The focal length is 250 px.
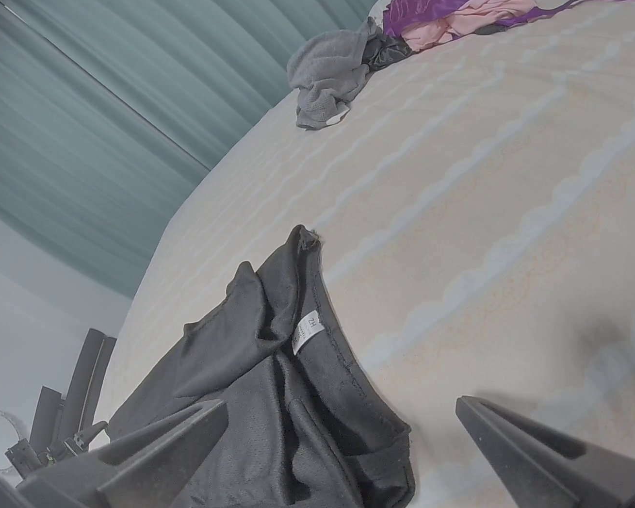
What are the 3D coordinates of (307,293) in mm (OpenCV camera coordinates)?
(-8, 30, 193)

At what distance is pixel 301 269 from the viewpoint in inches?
8.40

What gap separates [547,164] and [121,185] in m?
2.17

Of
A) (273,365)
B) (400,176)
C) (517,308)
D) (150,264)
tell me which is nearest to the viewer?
(517,308)

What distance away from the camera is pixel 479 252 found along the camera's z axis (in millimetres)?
124

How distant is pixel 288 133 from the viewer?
554 mm

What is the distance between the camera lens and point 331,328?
0.528 ft

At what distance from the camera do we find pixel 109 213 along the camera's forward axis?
5.446 feet

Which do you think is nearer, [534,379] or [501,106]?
[534,379]

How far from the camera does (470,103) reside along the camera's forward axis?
0.650 ft

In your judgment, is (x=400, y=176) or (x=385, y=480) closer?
(x=385, y=480)

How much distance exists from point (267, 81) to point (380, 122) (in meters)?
1.39

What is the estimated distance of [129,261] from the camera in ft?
6.47

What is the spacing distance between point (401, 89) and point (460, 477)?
0.41m

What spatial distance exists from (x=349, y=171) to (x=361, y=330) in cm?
18.3

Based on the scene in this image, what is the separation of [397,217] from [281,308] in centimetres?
11.4

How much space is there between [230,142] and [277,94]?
417 millimetres

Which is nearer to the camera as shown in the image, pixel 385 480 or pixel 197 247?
pixel 385 480

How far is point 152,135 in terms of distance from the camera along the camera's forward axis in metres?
1.40

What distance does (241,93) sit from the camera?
134.4 centimetres

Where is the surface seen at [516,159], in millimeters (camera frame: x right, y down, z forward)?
(133, -67, 136)

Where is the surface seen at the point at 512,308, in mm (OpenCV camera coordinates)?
(92, 24, 97)

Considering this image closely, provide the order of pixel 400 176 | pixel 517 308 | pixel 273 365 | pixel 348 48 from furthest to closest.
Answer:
pixel 348 48 → pixel 400 176 → pixel 273 365 → pixel 517 308
